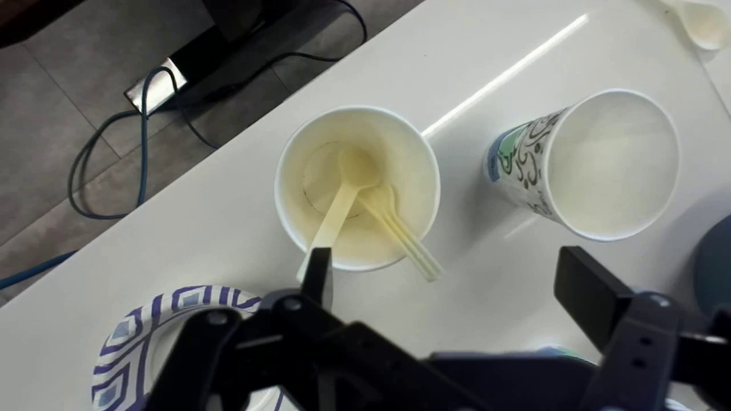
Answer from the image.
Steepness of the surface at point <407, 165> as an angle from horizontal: 83°
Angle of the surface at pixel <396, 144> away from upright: 7°
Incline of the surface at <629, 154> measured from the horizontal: 82°
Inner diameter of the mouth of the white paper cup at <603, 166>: 0.08 m
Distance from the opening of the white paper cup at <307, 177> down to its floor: 0.11 m
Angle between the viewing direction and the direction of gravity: 11°
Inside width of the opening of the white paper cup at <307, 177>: 0.08 m
